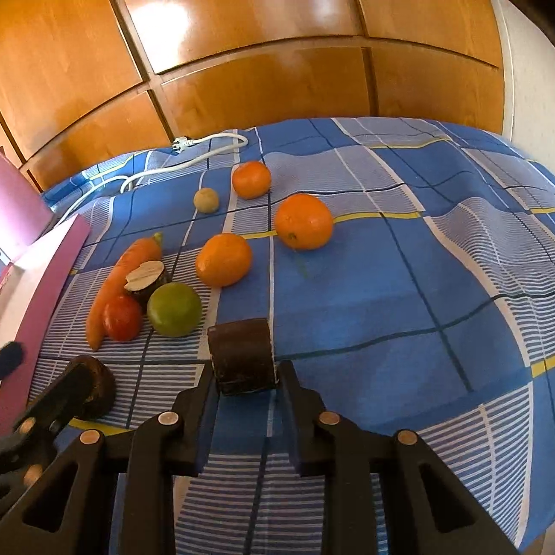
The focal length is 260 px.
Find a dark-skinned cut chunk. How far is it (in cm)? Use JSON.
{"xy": [243, 354], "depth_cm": 10.8}
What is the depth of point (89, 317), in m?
0.167
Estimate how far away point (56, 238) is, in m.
0.294
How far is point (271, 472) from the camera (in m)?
0.095
